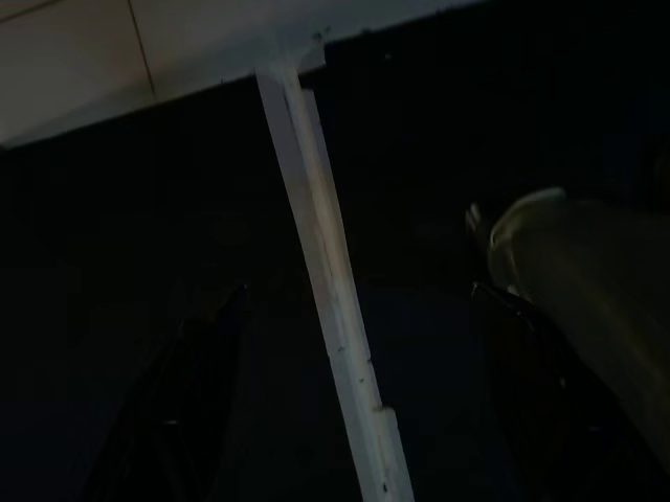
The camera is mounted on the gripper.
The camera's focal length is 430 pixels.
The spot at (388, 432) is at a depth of 57.8 cm.
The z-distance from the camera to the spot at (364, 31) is 51.1 cm.
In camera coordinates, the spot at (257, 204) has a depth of 55.2 cm.
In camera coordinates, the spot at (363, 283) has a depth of 55.1 cm.
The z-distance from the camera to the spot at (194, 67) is 54.0 cm.
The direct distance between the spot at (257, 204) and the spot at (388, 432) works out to 35.4 cm.
